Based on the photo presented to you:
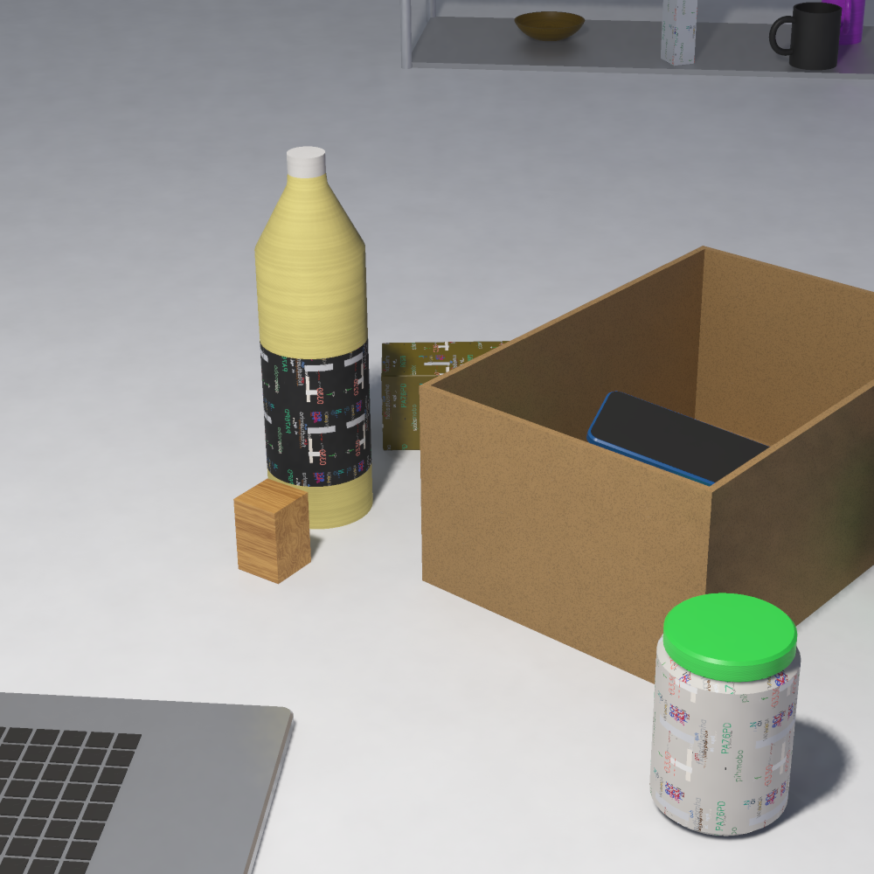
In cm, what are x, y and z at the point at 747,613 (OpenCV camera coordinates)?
(19.6, 11.1, 115.6)

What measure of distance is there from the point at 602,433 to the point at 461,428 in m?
0.136

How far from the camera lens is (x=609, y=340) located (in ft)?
5.073

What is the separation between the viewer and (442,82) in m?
2.709

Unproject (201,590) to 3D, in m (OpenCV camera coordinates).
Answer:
(-0.185, 0.120, 1.441)

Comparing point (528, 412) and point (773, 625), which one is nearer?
point (773, 625)

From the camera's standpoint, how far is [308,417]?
1.478m

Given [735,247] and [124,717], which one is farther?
[735,247]

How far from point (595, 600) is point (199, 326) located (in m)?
0.720

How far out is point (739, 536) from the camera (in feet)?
4.168

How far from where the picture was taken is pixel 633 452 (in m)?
1.427

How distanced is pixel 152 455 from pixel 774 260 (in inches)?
30.96

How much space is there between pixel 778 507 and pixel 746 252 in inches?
32.60

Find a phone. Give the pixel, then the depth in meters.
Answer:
(669, 440), 1.446 meters

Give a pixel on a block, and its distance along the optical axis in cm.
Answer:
(273, 530), 142.7 cm

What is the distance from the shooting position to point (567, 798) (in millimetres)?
1204

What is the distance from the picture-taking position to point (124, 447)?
1661mm

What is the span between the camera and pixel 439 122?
99.69 inches
